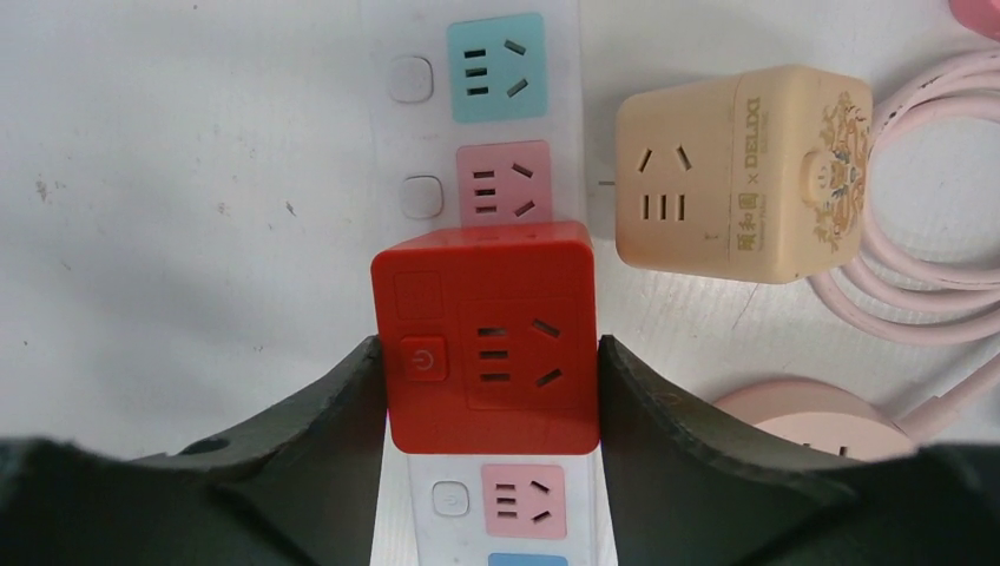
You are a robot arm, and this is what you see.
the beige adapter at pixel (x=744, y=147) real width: 72 mm
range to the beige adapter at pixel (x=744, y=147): 131 mm
